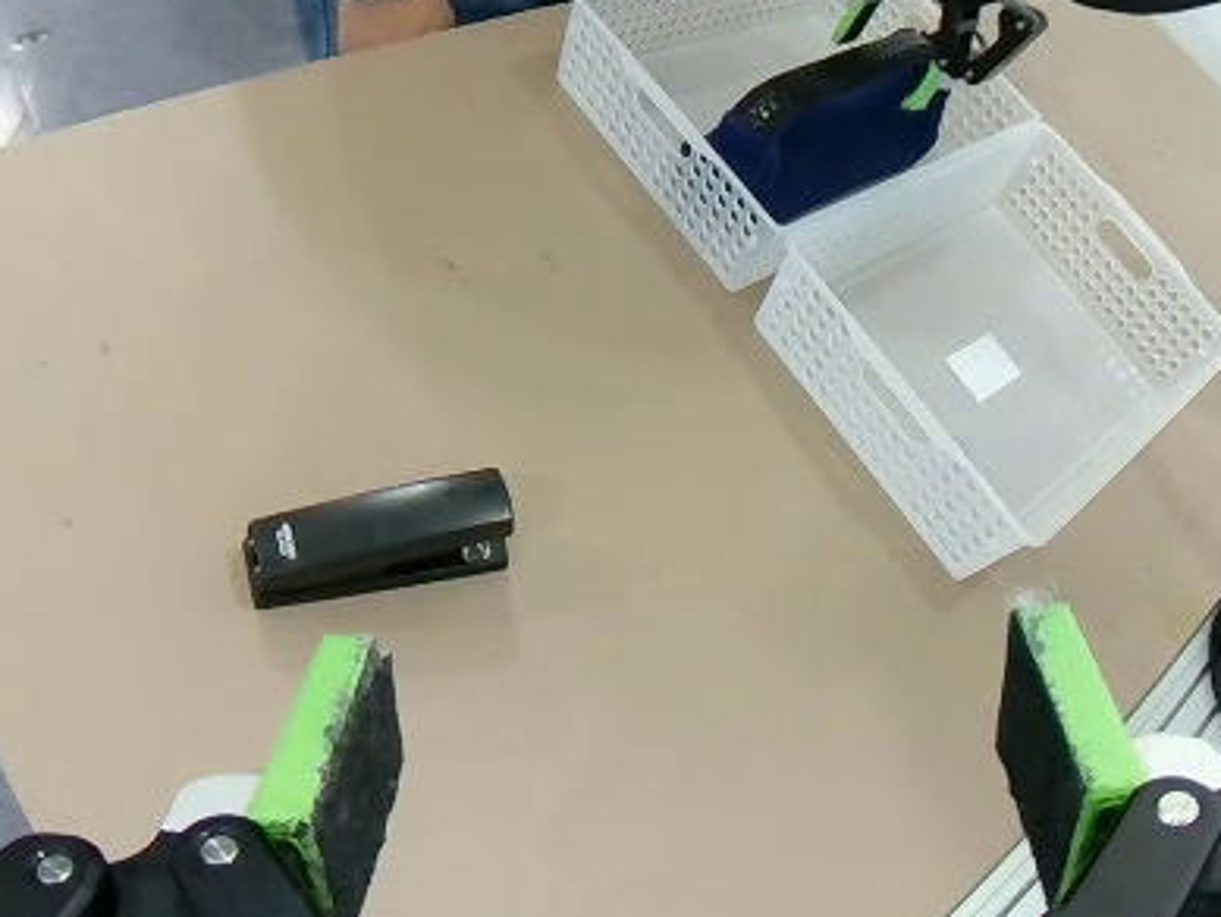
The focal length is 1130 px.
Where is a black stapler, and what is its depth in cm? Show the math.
Location: (378, 535)
Edge pixels: (247, 561), (513, 516)
Size in pixels = √((513 − 247)² + (561 − 516)²) = 270 px
True size ≈ 11.6 cm
Distance from the camera = focal length × true size ÷ size in pixels = 1130 × 11.6 ÷ 270 = 48.5 cm
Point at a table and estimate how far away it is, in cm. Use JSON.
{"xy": [92, 325], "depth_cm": 51.2}
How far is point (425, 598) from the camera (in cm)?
50.1
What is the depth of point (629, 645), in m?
0.523
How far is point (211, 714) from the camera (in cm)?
43.5
